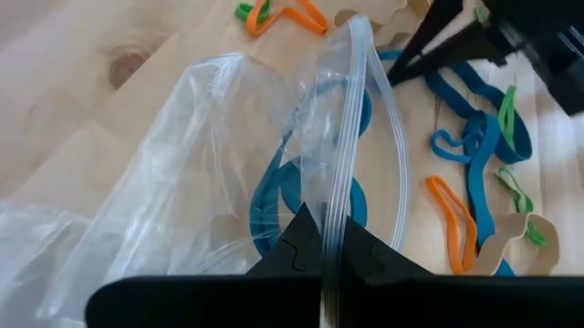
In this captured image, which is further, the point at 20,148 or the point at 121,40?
the point at 121,40

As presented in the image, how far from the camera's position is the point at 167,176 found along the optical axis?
0.14 m

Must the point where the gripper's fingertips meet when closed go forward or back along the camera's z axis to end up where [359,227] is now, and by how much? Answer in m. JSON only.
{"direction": "back", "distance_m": 0.026}

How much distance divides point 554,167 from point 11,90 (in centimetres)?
47.3

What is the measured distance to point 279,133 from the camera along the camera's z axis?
175 millimetres

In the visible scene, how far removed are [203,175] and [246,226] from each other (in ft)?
0.11

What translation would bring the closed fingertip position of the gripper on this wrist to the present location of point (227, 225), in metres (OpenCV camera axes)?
(-0.043, 0.010, 0.037)

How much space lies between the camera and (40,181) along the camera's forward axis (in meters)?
0.12

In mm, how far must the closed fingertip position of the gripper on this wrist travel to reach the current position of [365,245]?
38

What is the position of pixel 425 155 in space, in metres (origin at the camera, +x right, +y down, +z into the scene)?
(0.106, -0.009, 0.238)

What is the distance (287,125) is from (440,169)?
141 millimetres

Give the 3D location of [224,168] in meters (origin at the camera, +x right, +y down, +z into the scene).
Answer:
(-0.037, 0.001, 0.156)

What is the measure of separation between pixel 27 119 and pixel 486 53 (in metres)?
0.25

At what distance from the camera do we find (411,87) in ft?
0.85

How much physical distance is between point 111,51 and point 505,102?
1.140ft

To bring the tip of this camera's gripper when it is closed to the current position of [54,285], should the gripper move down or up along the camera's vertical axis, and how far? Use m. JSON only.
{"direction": "down", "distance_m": 0.026}

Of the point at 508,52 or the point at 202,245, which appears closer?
the point at 202,245

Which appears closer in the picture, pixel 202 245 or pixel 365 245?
pixel 365 245

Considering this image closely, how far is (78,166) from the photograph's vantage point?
12.7 cm

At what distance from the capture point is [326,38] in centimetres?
22.6

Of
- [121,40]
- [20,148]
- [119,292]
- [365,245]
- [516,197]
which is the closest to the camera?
[119,292]

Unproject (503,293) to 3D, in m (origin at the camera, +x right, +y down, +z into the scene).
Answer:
(0.025, 0.016, 0.036)

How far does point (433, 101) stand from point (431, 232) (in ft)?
0.41

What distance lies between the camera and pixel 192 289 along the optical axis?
3.5cm

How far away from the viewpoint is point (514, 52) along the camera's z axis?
18.4cm

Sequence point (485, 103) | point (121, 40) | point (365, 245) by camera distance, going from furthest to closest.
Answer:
point (485, 103), point (121, 40), point (365, 245)

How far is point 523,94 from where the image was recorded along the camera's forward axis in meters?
0.37
